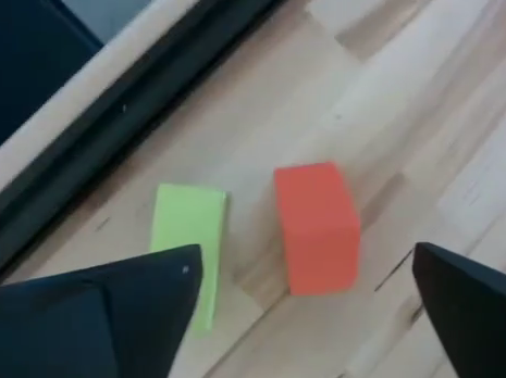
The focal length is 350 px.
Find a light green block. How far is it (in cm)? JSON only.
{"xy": [189, 219], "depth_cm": 14.6}
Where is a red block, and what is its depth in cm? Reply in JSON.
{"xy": [318, 227], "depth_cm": 14.1}
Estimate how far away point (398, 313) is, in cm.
15.9
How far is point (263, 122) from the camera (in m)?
0.16
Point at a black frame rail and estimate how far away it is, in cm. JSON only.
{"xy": [143, 109], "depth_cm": 14.9}
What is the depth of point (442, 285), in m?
0.09
